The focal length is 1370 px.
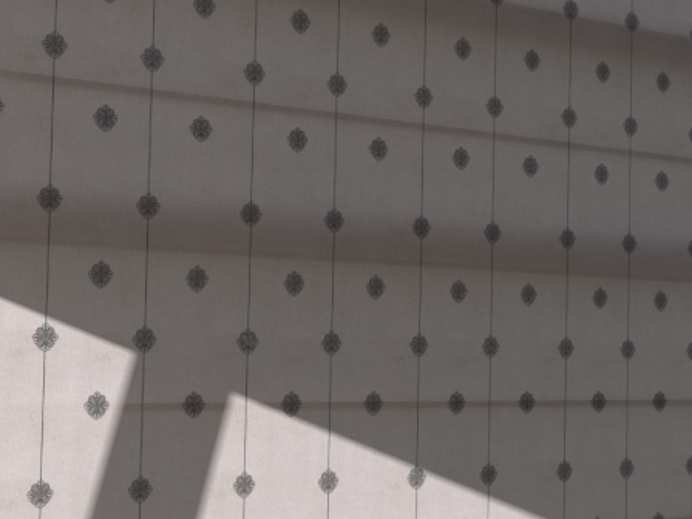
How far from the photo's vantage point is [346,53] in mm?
4877

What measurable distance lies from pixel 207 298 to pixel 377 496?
3.06ft

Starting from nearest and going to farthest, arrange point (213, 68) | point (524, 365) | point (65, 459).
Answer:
1. point (65, 459)
2. point (213, 68)
3. point (524, 365)

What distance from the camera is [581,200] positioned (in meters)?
5.32

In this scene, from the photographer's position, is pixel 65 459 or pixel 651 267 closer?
pixel 65 459

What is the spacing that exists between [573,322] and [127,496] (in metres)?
1.85

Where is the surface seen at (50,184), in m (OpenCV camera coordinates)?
(-0.90, -0.23, 4.38)

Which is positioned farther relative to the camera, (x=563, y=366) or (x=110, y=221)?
(x=563, y=366)

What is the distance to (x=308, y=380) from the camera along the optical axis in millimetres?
4738

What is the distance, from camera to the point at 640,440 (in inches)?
212

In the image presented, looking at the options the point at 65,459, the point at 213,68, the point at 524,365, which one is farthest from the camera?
the point at 524,365

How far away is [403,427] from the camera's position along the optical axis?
4.90 metres

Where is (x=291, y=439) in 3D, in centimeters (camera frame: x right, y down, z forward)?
(-18, 61, 470)

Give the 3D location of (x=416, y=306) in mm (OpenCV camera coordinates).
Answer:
(254, 170, 4952)

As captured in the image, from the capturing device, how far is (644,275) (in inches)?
215

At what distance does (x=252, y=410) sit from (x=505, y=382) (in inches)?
40.2

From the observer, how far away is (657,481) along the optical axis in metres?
5.43

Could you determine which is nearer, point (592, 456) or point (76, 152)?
point (76, 152)

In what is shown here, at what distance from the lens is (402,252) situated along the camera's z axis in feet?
16.2

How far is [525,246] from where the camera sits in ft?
17.0

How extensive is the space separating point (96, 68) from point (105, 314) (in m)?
0.77

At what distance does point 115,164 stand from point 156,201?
175mm

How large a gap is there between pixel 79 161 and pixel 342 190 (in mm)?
911
